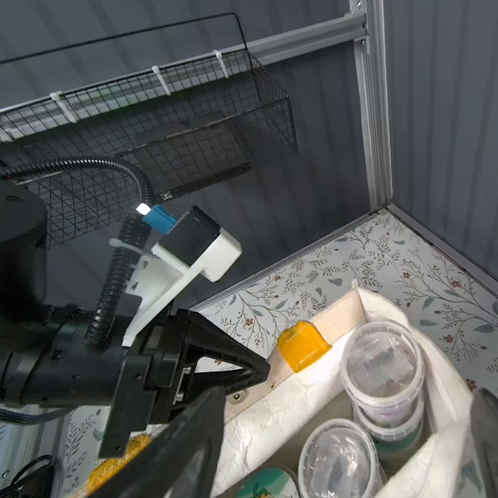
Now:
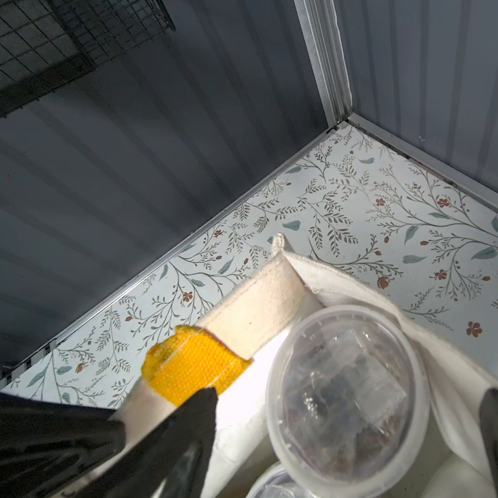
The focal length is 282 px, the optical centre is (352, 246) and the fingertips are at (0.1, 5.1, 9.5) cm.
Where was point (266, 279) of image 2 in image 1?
[347, 300]
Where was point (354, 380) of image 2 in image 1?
[386, 358]
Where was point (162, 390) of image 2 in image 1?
[284, 354]
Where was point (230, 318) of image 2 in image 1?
[325, 319]
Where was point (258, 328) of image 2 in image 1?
[338, 327]
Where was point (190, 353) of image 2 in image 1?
[303, 335]
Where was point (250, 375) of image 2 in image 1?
[330, 354]
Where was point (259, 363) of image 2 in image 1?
[335, 348]
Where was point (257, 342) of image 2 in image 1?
[336, 336]
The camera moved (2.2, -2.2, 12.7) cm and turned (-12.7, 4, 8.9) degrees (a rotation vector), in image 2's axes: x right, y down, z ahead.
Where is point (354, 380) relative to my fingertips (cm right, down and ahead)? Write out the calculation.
Match in image 1: (386, 358)
Lens distortion: small, but non-square pixels can throw off triangulation
Estimated depth ≈ 11.3 cm
Right of the camera ≈ 0.1 cm
Down from the camera ≈ 5.0 cm
From the fingertips = (right, down, depth) - fingertips = (0.1, 5.0, 11.3) - (0.1, 5.1, 9.5) = (0.0, -0.1, 1.8) cm
Between the fingers? no
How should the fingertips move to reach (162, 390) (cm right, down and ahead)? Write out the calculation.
Match in image 1: (284, 354)
Lens distortion: small
Corrected for the turn = (284, 354) rotated by (12.7, -4, -8.9) degrees = (280, 298)
Parallax in x = 280 - 162 = 118 px
Pixels from centre = 280 - 352 = -72 px
Depth = (focal length · move right - pixels from centre · move ahead) / parallax = (282 · 2.2 - (-72) · 12.7) / 118 = (620.4 - (-914.4)) / 118 = 1534.8 / 118 = 13.0 cm
Right of the camera ≈ -8.8 cm
Down from the camera ≈ 6.2 cm
From the fingertips = (right, down, depth) - fingertips = (-8.8, 6.2, 13.0) - (0.1, 5.1, 9.5) = (-8.9, 1.1, 3.5) cm
Between the fingers? no
